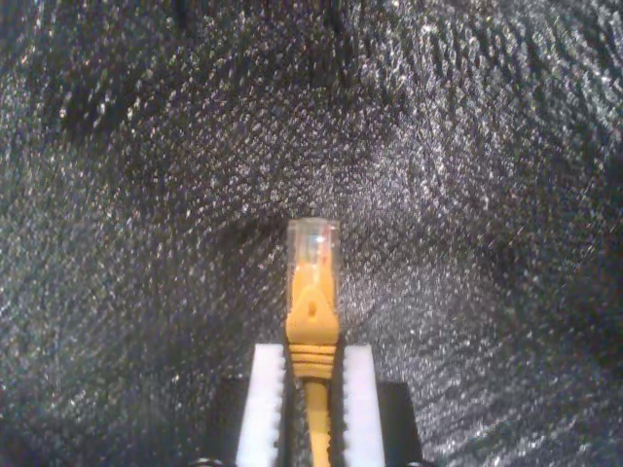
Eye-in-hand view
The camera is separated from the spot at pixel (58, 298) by 0.379 metres.
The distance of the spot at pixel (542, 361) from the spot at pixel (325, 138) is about 0.193 metres.
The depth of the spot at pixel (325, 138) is 0.386 metres.
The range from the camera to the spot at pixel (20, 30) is 0.400 metres.
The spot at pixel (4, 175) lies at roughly 0.391 metres from the camera.
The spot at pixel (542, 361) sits 0.363 metres from the camera.
